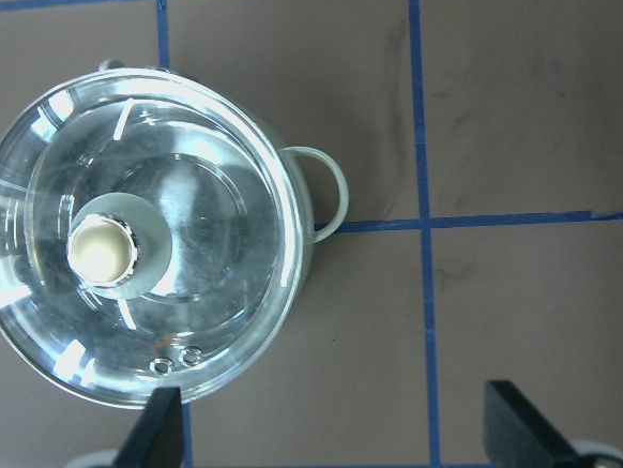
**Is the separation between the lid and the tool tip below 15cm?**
No

